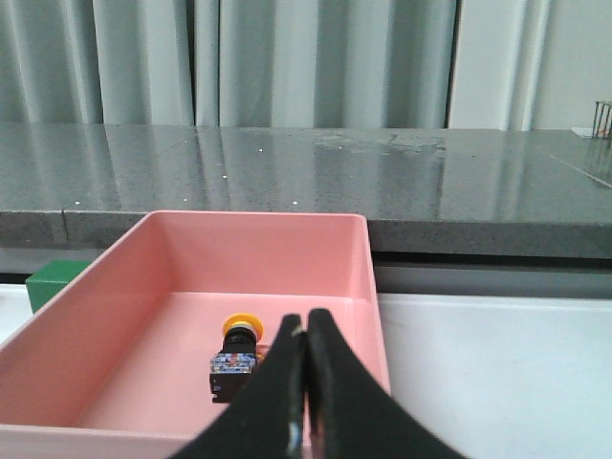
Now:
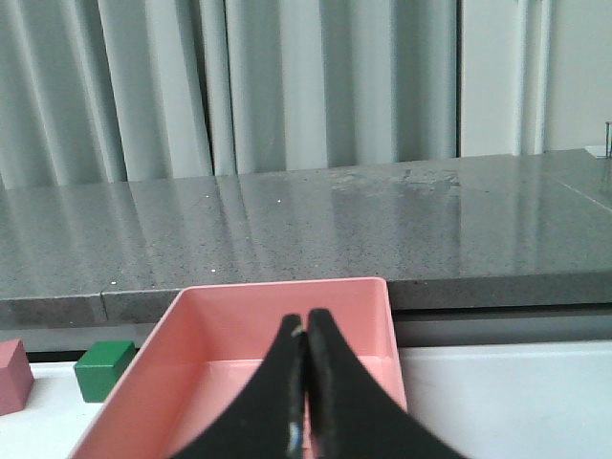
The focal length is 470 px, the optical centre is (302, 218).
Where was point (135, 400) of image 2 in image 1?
[89, 306]
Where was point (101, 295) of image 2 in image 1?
[63, 212]
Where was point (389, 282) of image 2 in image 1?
[369, 221]
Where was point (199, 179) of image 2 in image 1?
[179, 127]
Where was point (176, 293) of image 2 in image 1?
[142, 216]
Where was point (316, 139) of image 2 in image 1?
[303, 97]
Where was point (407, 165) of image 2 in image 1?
[394, 131]
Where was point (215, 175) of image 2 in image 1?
[196, 125]
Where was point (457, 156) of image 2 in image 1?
[445, 127]
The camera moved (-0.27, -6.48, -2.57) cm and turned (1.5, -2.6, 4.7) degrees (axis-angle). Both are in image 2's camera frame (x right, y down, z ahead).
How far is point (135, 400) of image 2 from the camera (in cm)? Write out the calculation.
Same point in image 1: (89, 306)
Lens distortion: small
With the camera's turn undone = (89, 306) rotated by (-1.5, 2.6, -4.7) degrees = (121, 333)
Parallax in y = 333 - 400 = -67 px
Pixels from centre = 333 - 218 = 115 px
Depth = (focal length * move down - pixels from centre * move ahead) / parallax = (470 * (-6.48) - 115 * (-2.57)) / (-67) = (-3045.6 - (-295.55)) / (-67) = -2750.05 / (-67) = 41.0 cm
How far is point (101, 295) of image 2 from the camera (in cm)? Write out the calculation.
Same point in image 1: (63, 212)
Lens distortion: small
With the camera's turn undone = (63, 212) rotated by (-1.5, 2.6, -4.7) degrees = (90, 243)
Parallax in y = 243 - 295 = -52 px
Pixels from centre = 243 - 218 = 25 px
Depth = (focal length * move down - pixels from centre * move ahead) / parallax = (470 * (-6.48) - 25 * (-2.57)) / (-52) = (-3045.6 - (-64.25)) / (-52) = -2981.35 / (-52) = 57.3 cm
